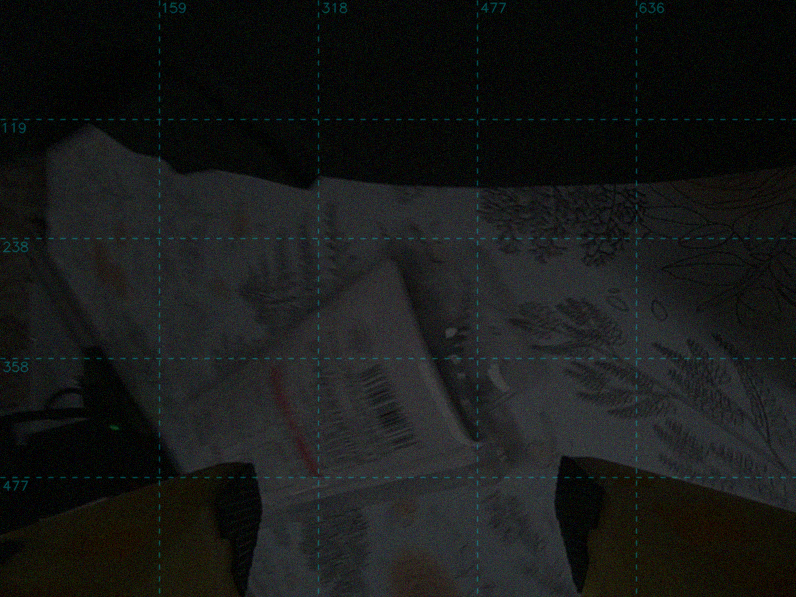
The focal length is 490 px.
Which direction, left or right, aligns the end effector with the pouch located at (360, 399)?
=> Should be left.
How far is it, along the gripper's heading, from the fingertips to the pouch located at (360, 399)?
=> I'd say 8.6 centimetres.
